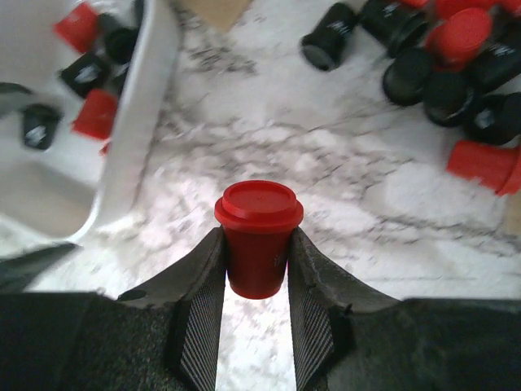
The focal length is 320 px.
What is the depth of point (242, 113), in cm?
28.7
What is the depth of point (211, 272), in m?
0.09
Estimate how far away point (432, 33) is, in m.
0.22
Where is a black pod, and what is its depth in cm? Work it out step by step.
Location: (322, 46)
Endpoints: (318, 24), (346, 50)
Span in the image = sqrt((346 - 318)^2 + (50 - 24)^2) = 38 px
Actual span ≈ 2.9 cm
Depth = focal length * actual span / span in the image = 320 * 2.9 / 38 = 24.4 cm
